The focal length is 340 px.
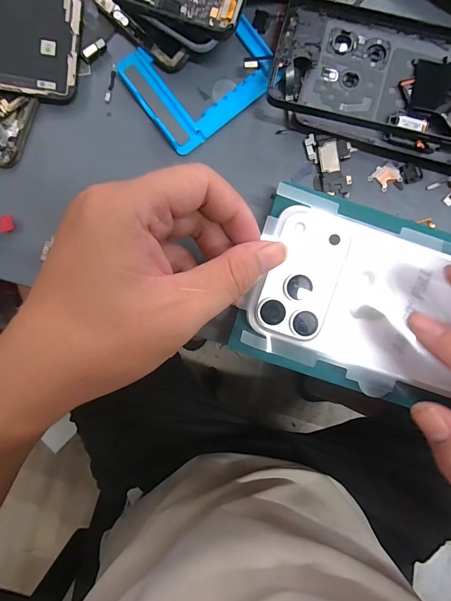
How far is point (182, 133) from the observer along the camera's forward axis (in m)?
0.213

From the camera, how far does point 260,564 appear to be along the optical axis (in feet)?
0.826

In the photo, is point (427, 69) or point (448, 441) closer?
point (448, 441)

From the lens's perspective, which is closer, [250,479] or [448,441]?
[448,441]

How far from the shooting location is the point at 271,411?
0.946 metres

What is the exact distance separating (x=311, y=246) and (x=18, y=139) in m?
0.198

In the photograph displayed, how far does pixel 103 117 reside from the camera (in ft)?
0.712

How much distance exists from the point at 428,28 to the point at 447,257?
0.149m

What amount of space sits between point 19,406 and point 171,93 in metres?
0.198

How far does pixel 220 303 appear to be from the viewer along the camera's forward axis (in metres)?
0.156

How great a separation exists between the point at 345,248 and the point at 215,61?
14.6cm

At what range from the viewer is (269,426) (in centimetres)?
94.5

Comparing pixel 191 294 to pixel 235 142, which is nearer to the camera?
pixel 191 294

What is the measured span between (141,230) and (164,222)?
0.015 metres

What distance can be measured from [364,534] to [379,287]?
285mm

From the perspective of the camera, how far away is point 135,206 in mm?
139

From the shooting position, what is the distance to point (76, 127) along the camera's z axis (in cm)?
21.8

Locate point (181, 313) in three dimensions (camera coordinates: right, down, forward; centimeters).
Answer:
(-1.9, 0.6, 14.6)

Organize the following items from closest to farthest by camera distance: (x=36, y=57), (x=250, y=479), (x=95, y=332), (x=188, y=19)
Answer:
1. (x=95, y=332)
2. (x=188, y=19)
3. (x=36, y=57)
4. (x=250, y=479)

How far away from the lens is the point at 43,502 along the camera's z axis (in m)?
0.967

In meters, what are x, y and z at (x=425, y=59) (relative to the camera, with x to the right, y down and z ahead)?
(0.124, -0.150, 0.208)

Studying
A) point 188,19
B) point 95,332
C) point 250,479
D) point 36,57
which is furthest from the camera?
point 250,479

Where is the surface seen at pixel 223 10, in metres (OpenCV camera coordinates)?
(-0.001, -0.157, 0.181)
